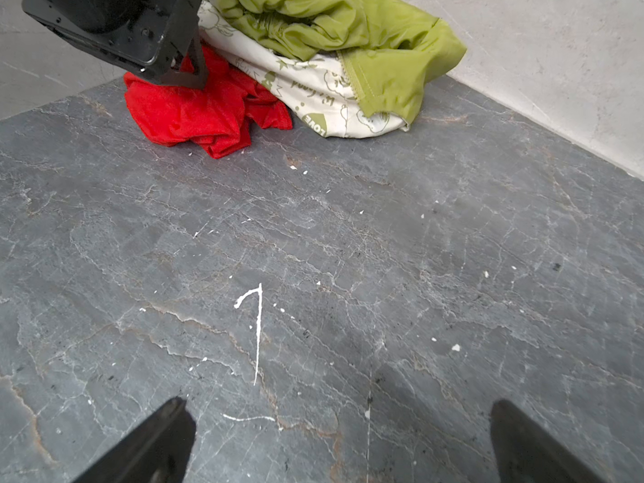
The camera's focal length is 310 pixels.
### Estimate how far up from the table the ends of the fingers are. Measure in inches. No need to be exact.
5 inches

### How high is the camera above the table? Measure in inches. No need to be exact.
9 inches

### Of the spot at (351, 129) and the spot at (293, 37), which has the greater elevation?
The spot at (293, 37)

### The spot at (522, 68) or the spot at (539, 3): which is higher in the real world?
The spot at (539, 3)

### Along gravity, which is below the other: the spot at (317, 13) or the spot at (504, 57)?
The spot at (504, 57)

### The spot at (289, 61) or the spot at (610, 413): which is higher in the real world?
The spot at (289, 61)

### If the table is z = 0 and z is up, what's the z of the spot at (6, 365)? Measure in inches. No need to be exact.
0 inches

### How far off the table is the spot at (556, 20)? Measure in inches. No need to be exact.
3 inches

